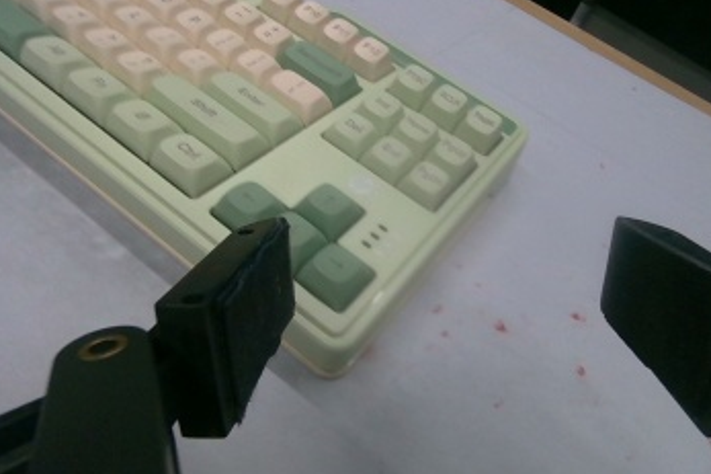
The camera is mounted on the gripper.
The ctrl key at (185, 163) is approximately 2 centimetres in width.
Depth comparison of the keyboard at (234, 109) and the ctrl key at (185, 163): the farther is the keyboard.
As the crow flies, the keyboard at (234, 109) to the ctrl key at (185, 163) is 4 centimetres.
